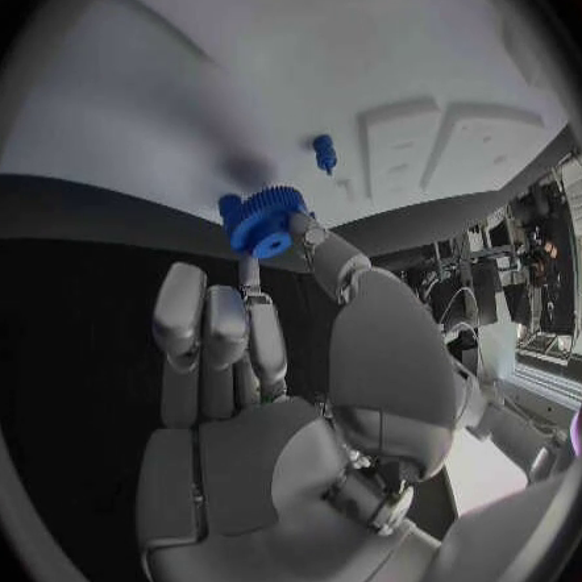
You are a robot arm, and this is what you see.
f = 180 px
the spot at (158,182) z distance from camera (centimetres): 10
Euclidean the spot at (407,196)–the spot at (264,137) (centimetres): 18
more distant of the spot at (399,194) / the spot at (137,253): spot at (137,253)
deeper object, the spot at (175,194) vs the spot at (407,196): spot at (407,196)
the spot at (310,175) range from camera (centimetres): 14
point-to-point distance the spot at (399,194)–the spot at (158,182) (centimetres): 24
